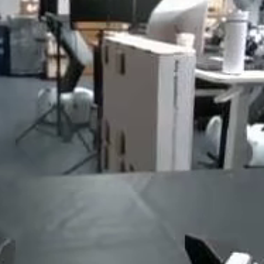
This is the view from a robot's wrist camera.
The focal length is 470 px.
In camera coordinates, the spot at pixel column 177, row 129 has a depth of 1.41 meters.
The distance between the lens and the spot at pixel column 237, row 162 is 1.71 meters.
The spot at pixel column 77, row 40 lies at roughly 3.88 meters from the camera.
